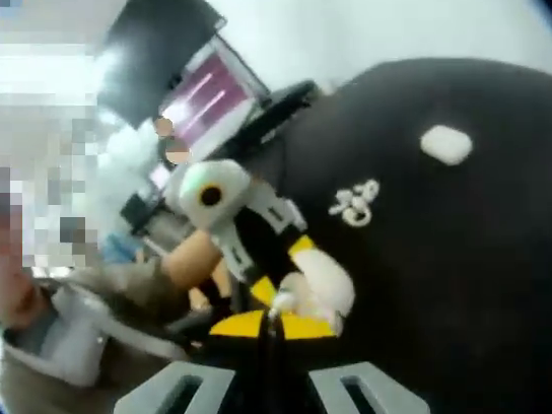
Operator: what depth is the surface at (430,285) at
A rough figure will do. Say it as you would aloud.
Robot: Eleven centimetres
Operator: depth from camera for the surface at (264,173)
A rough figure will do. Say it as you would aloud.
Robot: Forty-six centimetres
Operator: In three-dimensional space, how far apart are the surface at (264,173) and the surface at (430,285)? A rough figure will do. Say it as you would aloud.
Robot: Thirty-nine centimetres
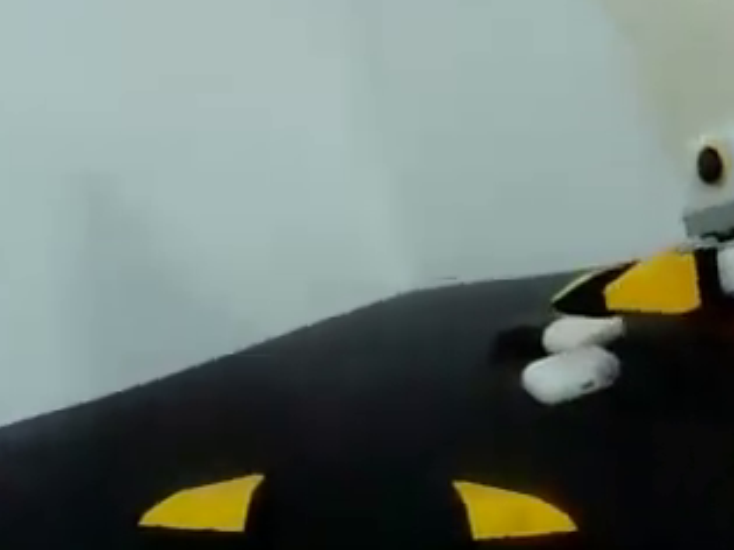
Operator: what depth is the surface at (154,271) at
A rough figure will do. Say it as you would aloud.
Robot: Sixty-three centimetres
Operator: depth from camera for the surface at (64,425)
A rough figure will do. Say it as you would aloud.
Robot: Forty-two centimetres
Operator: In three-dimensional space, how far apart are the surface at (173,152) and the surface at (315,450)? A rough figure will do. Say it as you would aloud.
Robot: Fifty-three centimetres
